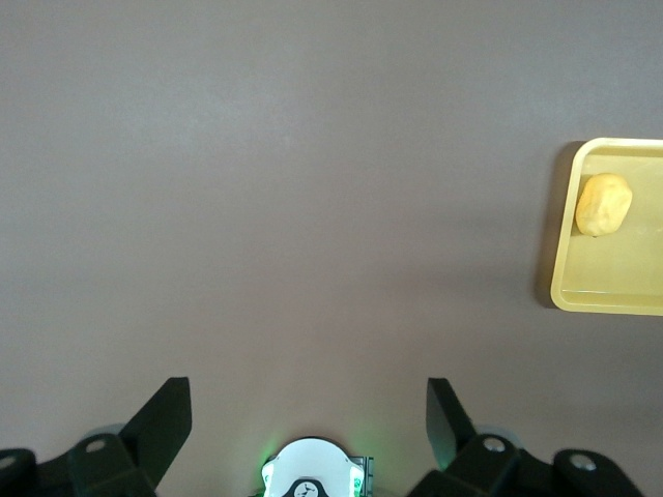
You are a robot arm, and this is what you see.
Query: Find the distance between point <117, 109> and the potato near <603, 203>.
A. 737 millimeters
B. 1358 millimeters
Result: A
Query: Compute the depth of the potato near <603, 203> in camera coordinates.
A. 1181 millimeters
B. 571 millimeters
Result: B
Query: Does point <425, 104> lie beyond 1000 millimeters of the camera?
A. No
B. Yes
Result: A
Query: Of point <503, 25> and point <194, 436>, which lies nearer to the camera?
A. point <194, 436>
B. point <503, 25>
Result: B
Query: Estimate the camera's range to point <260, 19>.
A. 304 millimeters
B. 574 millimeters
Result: B
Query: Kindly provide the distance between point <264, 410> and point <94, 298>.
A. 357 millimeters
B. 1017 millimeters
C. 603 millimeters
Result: A
